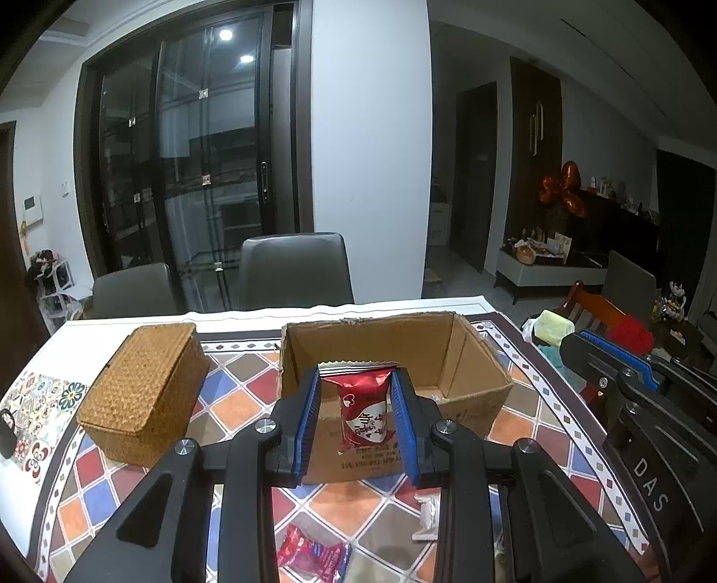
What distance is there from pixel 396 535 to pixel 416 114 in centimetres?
148.8

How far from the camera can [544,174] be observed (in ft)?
6.269

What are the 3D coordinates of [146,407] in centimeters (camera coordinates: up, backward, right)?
(-13.3, -26.4, -27.1)

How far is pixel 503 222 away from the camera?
2.228 metres

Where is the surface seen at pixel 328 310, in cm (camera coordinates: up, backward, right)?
(-1.4, -67.1, -6.5)

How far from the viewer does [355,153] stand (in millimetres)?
1164

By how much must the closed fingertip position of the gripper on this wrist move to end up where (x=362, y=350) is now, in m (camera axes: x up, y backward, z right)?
(-0.027, -0.236, 0.011)

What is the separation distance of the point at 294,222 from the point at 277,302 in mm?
644

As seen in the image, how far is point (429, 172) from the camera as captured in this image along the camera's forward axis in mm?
1246

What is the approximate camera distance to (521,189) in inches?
79.21

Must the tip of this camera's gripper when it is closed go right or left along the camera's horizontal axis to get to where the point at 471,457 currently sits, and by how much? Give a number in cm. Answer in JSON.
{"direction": "right", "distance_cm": 3.3}

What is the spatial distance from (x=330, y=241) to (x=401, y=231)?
0.596m

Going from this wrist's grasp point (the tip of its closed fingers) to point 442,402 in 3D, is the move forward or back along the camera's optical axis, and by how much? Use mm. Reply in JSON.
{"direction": "forward", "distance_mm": 96}

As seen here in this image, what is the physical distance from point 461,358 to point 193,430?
41.5cm

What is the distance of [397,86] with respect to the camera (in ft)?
3.313

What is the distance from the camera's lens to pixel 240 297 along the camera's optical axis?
90.6cm

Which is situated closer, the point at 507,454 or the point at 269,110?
the point at 507,454

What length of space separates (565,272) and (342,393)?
276.1 cm

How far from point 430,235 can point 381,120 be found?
2.530m

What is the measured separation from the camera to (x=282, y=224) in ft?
4.605

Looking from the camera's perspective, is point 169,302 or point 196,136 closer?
point 169,302

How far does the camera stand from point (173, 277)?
144.1 cm

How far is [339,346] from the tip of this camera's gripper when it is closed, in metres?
0.229

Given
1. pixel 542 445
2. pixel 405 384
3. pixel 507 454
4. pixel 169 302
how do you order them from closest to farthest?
pixel 507 454
pixel 405 384
pixel 542 445
pixel 169 302

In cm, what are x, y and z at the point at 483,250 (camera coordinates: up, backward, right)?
(57.9, -270.1, 137.8)

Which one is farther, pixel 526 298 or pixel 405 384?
pixel 526 298

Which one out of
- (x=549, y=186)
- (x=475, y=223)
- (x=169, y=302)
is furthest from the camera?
(x=475, y=223)
